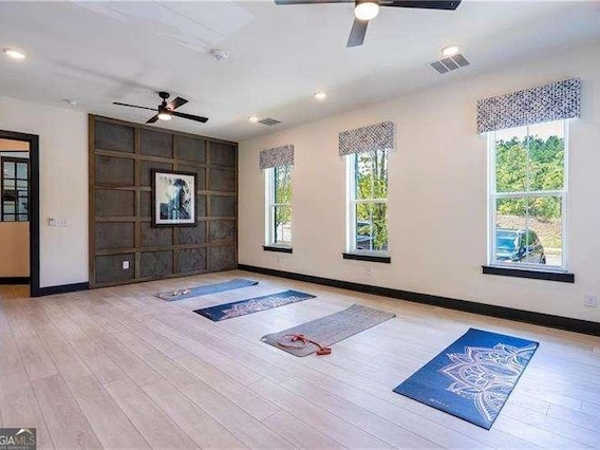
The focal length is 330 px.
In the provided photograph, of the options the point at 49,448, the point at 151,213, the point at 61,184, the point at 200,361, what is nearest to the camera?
the point at 49,448

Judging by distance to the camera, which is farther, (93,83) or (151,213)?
(151,213)

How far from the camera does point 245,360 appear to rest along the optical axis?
2.80 m

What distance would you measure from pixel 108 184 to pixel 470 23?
560cm

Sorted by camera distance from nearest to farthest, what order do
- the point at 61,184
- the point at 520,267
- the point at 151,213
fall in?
the point at 520,267
the point at 61,184
the point at 151,213

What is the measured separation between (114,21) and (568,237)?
4.80m

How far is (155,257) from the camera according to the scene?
628 cm

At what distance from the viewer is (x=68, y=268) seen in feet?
17.4

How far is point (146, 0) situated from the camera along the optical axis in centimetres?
261

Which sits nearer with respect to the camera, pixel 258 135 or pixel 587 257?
pixel 587 257

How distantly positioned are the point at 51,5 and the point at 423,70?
359 cm

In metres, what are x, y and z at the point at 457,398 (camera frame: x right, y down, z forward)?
(1.04, 1.14, 2.14)

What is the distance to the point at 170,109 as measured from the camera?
4.44 metres

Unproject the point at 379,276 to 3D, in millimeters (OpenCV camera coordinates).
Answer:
(1214, 775, 4993)

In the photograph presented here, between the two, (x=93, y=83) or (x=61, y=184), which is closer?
(x=93, y=83)

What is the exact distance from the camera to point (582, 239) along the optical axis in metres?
3.28

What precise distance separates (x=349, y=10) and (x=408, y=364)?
291cm

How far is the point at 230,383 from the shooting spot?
7.91ft

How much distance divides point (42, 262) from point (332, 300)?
4344mm

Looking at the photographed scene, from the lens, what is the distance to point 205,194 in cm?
698

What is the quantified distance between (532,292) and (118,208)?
6193 mm

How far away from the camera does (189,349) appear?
10.0 feet

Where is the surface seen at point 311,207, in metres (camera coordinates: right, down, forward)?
(0.21, -0.32, 5.98)
